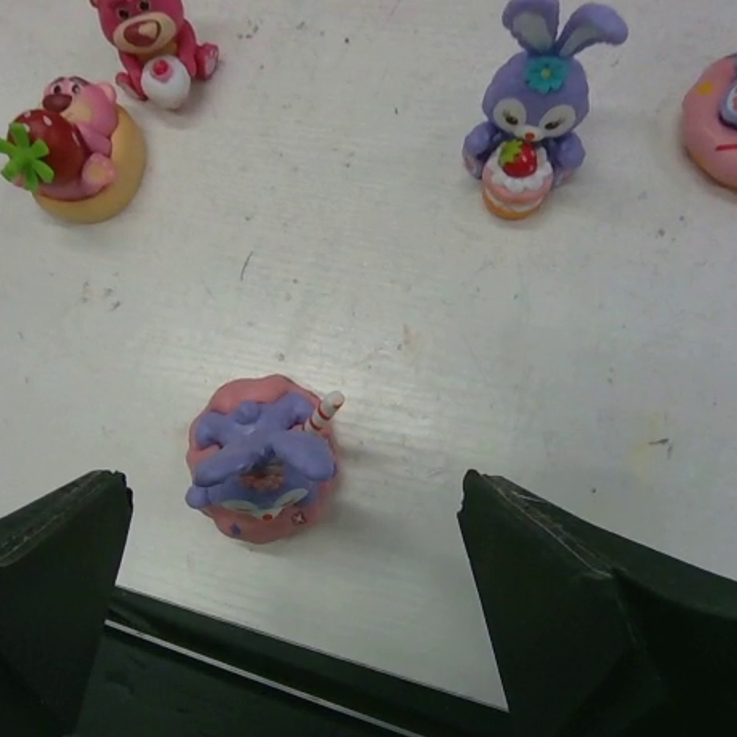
Q: Suppose a grasp at the current spot misses the pink figurine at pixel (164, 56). Seen from the camera, which side of the pink figurine did the empty grasp land on, right or left?
1: right
2: left
A: 1: right
Q: Which way, left or right, would I slide the gripper in a photo edit to move it away from the pink figurine?
1: left
2: right
A: 2: right
